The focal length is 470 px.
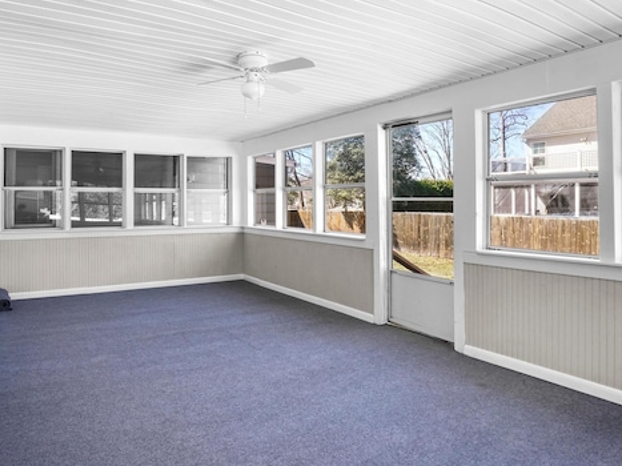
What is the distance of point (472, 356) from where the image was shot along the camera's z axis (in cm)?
425

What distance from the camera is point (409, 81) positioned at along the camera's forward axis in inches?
171

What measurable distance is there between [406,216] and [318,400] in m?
2.50

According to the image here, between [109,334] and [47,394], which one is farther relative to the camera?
[109,334]

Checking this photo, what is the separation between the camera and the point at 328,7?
2.72 m

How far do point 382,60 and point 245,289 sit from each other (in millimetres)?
4424

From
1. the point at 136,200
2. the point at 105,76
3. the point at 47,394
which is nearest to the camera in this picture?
the point at 47,394

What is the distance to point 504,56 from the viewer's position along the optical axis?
3664 mm

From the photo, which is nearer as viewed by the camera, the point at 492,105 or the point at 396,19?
the point at 396,19

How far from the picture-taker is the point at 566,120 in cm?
377

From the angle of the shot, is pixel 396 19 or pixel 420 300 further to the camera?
pixel 420 300

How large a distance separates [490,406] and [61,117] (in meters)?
5.60

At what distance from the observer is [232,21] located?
2.86 metres

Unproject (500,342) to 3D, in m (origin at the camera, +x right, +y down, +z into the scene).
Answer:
(1.56, 0.91, 4.06)

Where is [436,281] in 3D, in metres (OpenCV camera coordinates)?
(1.23, 0.48, 4.80)

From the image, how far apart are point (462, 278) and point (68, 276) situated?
17.7 feet

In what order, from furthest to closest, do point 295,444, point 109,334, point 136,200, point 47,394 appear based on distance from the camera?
point 136,200, point 109,334, point 47,394, point 295,444

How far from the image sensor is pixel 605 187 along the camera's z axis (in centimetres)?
343

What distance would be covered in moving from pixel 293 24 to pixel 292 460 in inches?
99.6

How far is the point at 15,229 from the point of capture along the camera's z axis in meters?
6.35

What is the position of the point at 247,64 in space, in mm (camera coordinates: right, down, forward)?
(-478, -1250, 3479)

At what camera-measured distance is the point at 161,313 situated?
5.63 m

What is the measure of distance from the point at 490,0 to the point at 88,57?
2.78 meters
